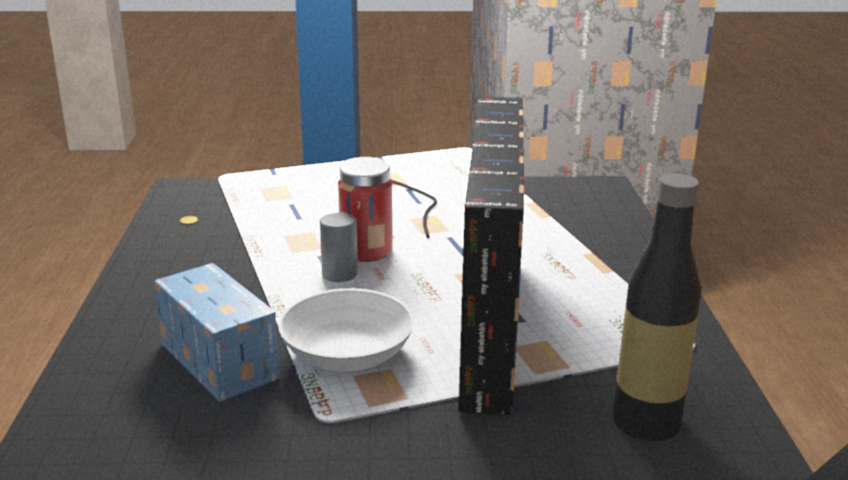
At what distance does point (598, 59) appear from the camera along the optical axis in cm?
207.2

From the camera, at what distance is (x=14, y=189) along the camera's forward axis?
3.00m

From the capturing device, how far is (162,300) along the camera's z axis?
2.999 ft

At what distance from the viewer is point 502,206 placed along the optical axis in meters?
0.76

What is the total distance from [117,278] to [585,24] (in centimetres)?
129.3

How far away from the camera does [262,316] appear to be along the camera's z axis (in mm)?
859

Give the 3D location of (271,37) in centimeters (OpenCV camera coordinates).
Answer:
(-79.1, -105.1, 488.2)

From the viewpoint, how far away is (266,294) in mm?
1042

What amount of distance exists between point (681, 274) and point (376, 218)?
0.43m

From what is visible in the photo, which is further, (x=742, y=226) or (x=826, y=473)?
(x=742, y=226)

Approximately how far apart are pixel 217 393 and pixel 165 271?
0.28 meters

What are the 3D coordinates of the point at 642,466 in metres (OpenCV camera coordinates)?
(0.182, 0.189, 0.785)

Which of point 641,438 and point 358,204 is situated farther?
point 358,204

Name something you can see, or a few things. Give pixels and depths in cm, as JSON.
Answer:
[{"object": "jar", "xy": [368, 205], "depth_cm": 107.8}, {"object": "box", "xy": [218, 330], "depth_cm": 83.5}]

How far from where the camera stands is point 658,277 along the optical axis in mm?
758

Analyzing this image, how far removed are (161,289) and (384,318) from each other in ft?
0.73

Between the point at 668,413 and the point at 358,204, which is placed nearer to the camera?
the point at 668,413

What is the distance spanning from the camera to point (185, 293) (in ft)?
2.94
